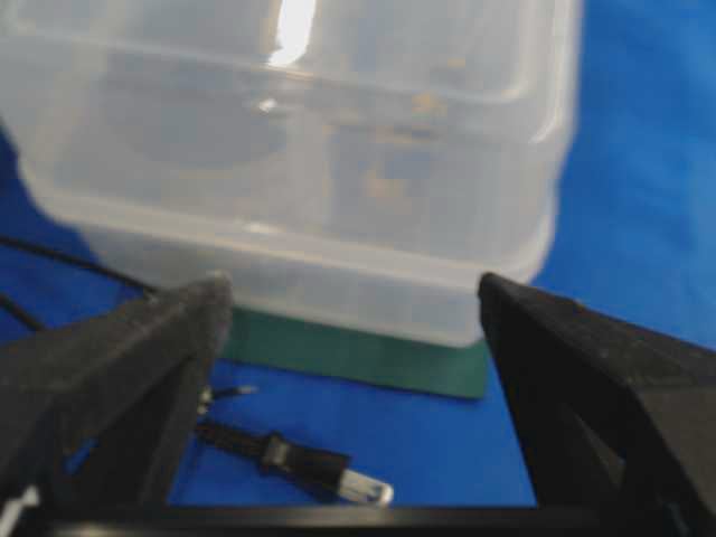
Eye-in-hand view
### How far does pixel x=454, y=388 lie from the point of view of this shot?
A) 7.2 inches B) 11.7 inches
B)

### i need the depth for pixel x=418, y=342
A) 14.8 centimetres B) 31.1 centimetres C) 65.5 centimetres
B)

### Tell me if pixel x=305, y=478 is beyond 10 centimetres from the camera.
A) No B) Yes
B)

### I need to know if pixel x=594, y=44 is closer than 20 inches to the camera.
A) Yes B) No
A)

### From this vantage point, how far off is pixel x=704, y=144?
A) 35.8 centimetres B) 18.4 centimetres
A)

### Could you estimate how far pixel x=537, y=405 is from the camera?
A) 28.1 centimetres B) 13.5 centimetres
B)

